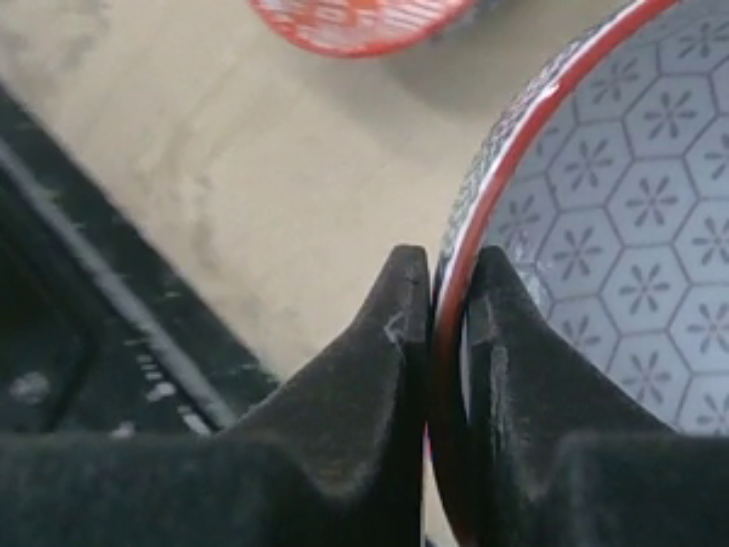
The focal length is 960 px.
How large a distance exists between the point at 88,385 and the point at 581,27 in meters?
0.261

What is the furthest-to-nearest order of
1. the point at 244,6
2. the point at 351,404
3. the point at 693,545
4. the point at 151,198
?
the point at 151,198 > the point at 244,6 > the point at 351,404 > the point at 693,545

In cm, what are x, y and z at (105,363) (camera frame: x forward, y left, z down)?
(42.5, 10.9, 3.7)

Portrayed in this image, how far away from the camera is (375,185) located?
348mm

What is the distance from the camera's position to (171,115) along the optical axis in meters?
0.410

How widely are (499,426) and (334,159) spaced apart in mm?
285

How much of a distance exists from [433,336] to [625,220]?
60 mm

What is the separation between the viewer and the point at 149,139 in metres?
0.417

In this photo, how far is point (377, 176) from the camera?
13.67 inches

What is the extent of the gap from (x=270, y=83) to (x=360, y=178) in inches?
2.35

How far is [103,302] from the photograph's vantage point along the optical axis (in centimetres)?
43.1

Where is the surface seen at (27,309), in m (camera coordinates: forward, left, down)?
(0.446, 0.149, 0.015)

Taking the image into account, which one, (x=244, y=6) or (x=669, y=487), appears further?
(x=244, y=6)

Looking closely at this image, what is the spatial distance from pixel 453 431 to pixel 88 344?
338mm

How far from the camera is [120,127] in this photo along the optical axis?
0.429 m

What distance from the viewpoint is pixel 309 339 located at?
366 millimetres

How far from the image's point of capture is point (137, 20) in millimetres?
423

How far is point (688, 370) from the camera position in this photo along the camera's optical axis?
0.166 meters

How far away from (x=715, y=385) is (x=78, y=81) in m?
0.356

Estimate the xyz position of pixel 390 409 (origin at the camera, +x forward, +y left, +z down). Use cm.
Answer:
(8.6, -0.2, 1.2)

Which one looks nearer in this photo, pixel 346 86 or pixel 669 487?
pixel 669 487

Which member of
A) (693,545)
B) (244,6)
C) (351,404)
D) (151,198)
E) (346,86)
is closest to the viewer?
(693,545)

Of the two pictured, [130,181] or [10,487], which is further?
[130,181]
